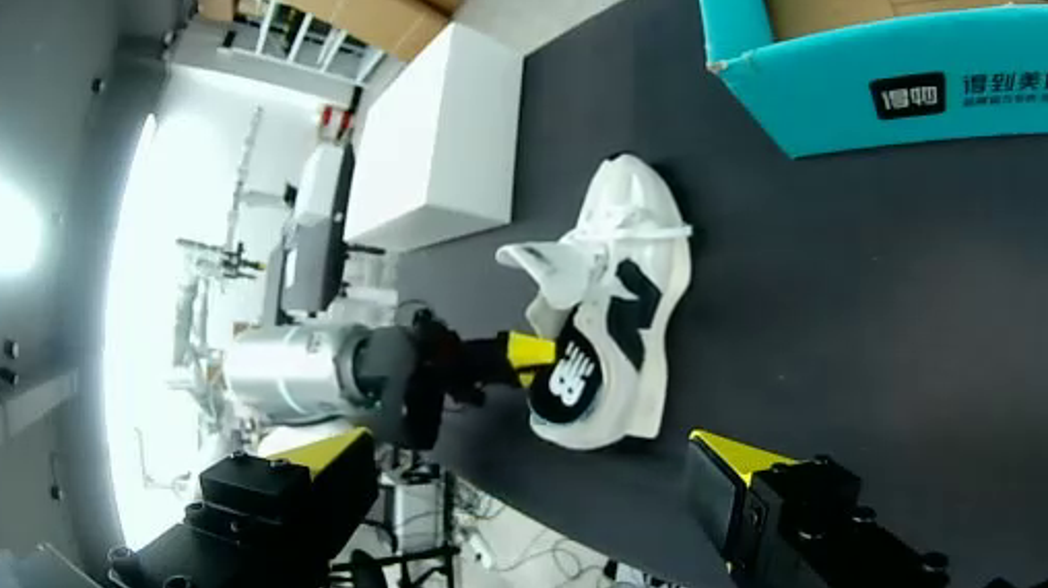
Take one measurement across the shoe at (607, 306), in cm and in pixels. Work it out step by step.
Physical span: about 24.7 cm
Edge pixels: (584, 196), (635, 438)
Apparent span = sqrt((635 - 584)^2 + (438 - 196)^2) = 247 px
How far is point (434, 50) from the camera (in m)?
0.61
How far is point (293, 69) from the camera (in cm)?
404.9
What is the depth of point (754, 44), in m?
0.28
